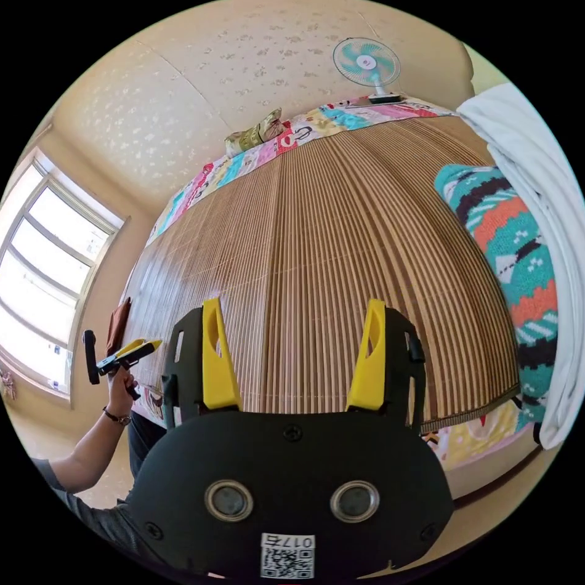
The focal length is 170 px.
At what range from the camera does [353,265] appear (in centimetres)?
24.5

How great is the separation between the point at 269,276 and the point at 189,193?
120.9 cm

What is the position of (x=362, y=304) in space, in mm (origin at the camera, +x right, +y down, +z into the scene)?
(91, 15, 214)

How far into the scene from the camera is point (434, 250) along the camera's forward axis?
0.197 metres

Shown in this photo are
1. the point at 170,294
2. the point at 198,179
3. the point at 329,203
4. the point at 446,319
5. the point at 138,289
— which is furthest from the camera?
the point at 198,179

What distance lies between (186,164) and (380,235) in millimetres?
1740

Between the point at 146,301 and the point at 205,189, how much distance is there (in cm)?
68.1

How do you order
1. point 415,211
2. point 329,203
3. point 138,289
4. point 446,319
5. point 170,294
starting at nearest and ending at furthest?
point 446,319 < point 415,211 < point 329,203 < point 170,294 < point 138,289

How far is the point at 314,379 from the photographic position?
19.7 cm

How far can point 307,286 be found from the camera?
0.263 meters

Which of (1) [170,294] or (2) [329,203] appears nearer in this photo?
(2) [329,203]

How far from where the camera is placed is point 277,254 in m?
0.323

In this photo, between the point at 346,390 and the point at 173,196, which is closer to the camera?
the point at 346,390

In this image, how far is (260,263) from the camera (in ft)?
1.094

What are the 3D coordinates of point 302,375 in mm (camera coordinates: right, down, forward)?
(12, 106, 205)

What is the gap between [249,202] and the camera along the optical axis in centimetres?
48.7

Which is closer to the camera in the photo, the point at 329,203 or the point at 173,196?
the point at 329,203

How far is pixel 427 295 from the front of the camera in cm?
18.0

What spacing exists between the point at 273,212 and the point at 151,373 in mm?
555

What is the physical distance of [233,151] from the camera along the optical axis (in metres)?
0.906

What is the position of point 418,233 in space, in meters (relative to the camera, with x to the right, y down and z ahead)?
(0.196, -0.095, 0.220)

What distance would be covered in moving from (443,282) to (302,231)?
0.831 feet

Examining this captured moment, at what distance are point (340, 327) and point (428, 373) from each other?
123 mm
